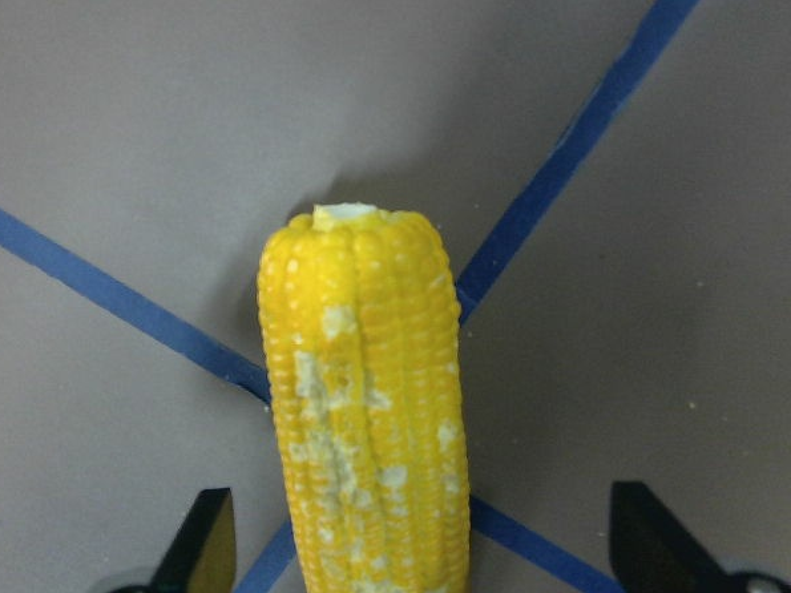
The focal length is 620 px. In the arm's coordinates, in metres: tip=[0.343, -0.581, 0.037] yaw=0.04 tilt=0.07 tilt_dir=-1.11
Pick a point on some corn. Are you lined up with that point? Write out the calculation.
Corn: at (358, 301)
Spot straight below the gripper: (417, 498)
Gap right in the image ≈ -0.014 m
Gap up in the image ≈ 0.055 m
Image right, in the arm's axes = (cos(yaw), sin(yaw)) = (cos(0.04), sin(0.04)) = (0.999, 0.040)
Image up, in the arm's axes = (-sin(yaw), cos(yaw)) = (-0.040, 0.999)
Move = gap right * image right + gap up * image up = -0.014 * (0.999, 0.040) + 0.055 * (-0.040, 0.999) = (-0.016, 0.054) m
Target = tip + move = (0.343, -0.581) + (-0.016, 0.054) = (0.327, -0.527) m
Length of the move = sqrt((-0.016)^2 + 0.054^2) = 0.056 m
Lined up (within 0.02 m)? 0.056 >= 0.02, so no
